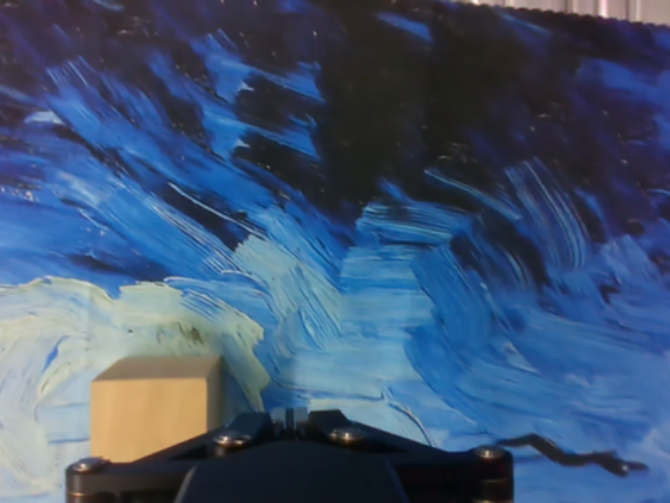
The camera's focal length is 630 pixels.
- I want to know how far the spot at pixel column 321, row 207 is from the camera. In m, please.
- 0.374 m.
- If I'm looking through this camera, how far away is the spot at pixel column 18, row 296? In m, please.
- It's 0.355 m away.
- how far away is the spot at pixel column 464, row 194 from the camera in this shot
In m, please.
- 0.382 m, roughly.
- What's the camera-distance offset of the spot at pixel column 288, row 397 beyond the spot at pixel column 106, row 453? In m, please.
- Estimated 0.068 m.
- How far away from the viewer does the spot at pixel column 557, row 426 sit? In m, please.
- I'd estimate 0.390 m.
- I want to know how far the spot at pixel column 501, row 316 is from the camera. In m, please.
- It's roughly 0.386 m from the lens.
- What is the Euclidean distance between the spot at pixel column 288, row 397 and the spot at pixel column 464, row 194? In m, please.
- Somewhere around 0.160 m.
